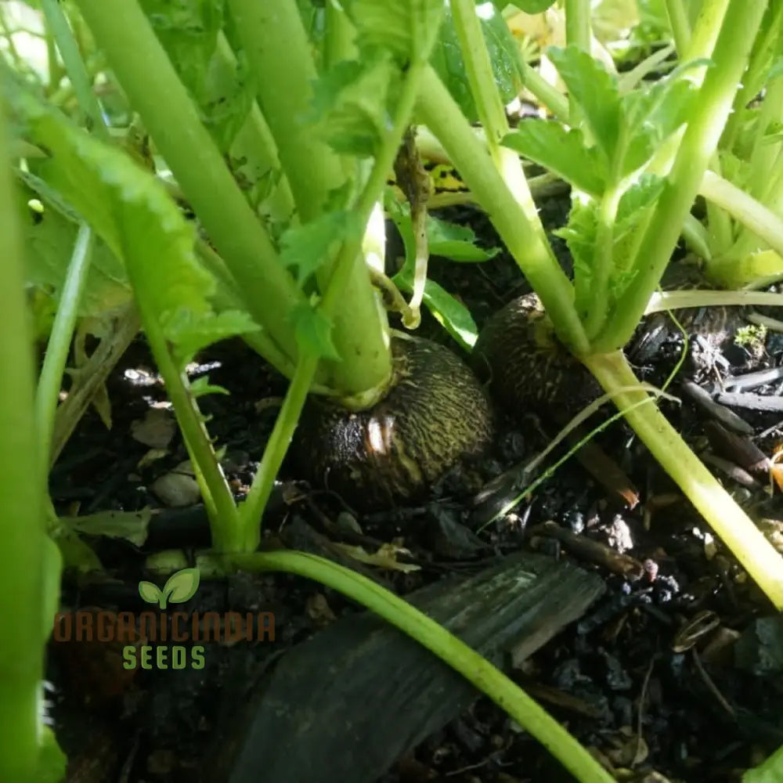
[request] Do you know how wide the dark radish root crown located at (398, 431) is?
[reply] 77 mm.
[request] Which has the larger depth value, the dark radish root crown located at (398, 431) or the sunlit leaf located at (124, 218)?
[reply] The dark radish root crown.
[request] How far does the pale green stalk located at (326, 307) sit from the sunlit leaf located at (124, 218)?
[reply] 75 mm.
